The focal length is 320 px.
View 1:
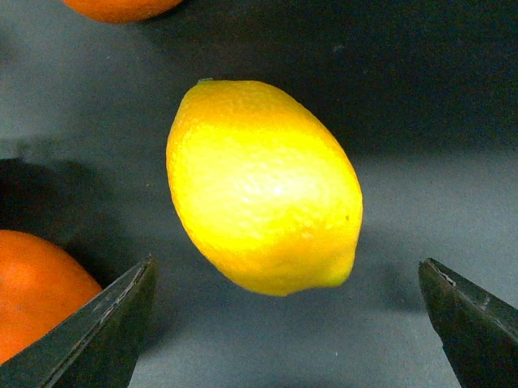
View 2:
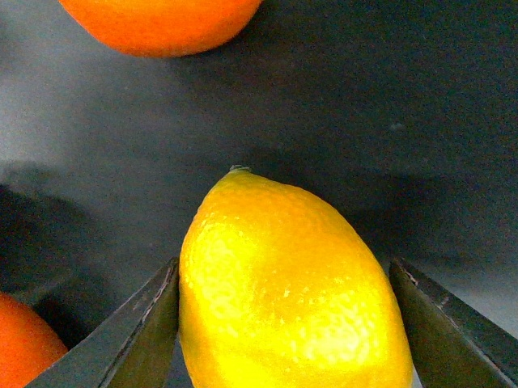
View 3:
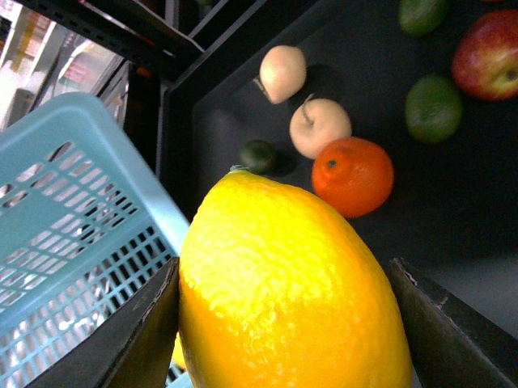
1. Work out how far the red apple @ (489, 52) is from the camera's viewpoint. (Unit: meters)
0.300
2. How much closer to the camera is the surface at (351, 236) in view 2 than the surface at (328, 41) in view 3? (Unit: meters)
0.449
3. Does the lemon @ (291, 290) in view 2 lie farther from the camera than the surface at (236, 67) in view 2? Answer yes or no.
No.
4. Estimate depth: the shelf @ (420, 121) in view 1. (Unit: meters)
0.137
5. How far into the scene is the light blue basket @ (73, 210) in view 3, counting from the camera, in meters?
0.328
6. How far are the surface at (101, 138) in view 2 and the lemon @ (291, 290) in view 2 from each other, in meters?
0.124
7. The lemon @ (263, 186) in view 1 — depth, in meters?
0.091
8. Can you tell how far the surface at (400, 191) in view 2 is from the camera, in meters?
0.122
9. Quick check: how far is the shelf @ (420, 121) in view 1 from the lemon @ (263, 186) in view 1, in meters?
0.088
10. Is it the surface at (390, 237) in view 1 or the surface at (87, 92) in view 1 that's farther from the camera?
surface at (87, 92) in view 1
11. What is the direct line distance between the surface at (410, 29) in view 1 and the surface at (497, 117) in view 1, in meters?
0.053
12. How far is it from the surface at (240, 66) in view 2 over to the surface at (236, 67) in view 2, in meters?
0.002
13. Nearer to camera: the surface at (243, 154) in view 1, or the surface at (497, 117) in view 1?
surface at (243, 154) in view 1
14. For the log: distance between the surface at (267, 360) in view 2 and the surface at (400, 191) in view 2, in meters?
0.083
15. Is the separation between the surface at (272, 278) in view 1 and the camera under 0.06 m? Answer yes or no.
No.
